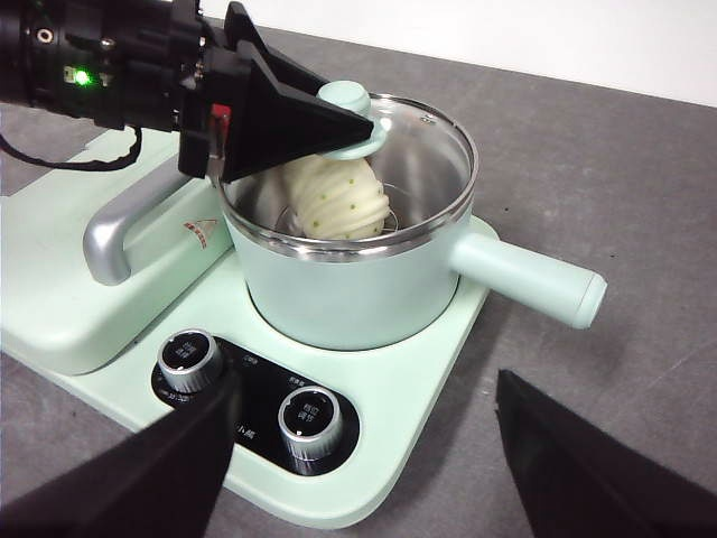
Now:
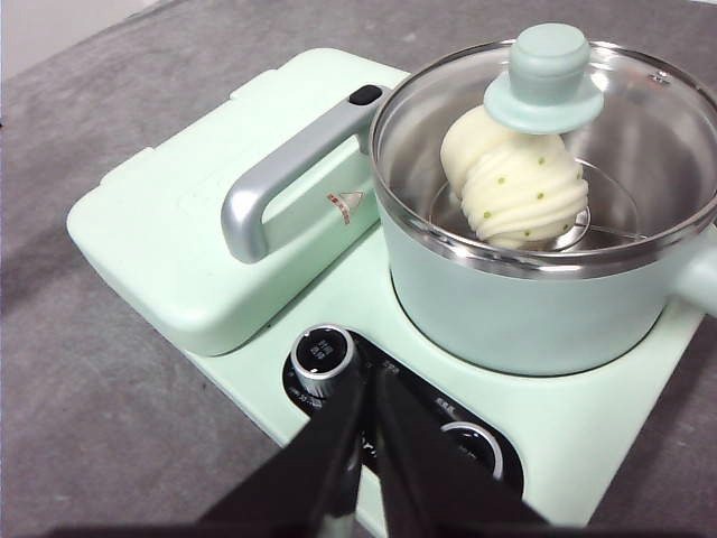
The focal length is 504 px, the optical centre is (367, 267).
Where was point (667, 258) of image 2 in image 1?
[438, 238]
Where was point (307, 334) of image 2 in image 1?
[172, 339]
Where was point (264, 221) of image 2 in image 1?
[125, 248]
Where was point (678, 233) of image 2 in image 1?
[440, 219]
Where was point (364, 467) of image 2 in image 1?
[234, 443]
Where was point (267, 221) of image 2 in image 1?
[127, 247]
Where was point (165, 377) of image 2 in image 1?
[31, 412]
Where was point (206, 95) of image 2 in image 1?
[58, 150]
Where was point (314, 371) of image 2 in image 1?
[180, 368]
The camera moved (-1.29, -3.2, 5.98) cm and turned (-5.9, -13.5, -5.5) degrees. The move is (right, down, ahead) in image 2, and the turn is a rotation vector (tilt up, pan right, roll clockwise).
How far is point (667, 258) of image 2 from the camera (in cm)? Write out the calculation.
In image 1: (438, 238)
Lens distortion: small
With the camera's turn undone = (438, 238) rotated by (5.9, 13.5, 5.5) degrees = (573, 195)
Parallax in x = 573 - 667 = -94 px
Pixels from centre = 573 - 367 = 206 px
Depth = (focal length * move right - pixels from centre * move ahead) / parallax = (504 * (-1.29) - 206 * 5.98) / (-94) = (-650.16 - 1231.88) / (-94) = -1882.04 / (-94) = 20.0 cm
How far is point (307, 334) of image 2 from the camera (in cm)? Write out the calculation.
In image 1: (172, 339)
Lens distortion: small
With the camera's turn undone = (172, 339) rotated by (5.9, 13.5, 5.5) degrees = (297, 272)
Parallax in y = 272 - 334 = -62 px
Pixels from centre = 272 - 267 = 5 px
Depth = (focal length * move down - pixels from centre * move ahead) / parallax = (504 * (-3.2) - 5 * 5.98) / (-62) = (-1612.8 - 29.9) / (-62) = -1642.7 / (-62) = 26.5 cm
